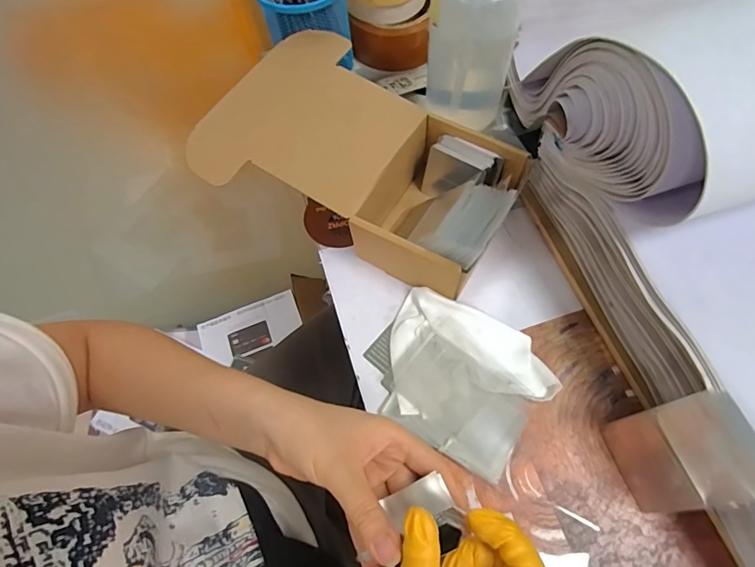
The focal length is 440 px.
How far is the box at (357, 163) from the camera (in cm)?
37.6
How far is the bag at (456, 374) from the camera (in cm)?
33.1
